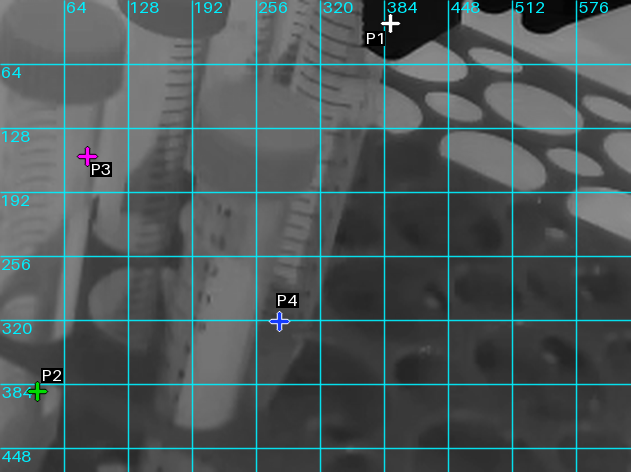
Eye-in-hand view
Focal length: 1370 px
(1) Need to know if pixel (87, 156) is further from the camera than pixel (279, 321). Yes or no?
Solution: no
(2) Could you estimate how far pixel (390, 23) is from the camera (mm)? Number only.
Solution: 241
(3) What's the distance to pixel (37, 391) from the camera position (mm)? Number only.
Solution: 268
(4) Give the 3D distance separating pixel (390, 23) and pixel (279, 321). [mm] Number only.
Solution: 68
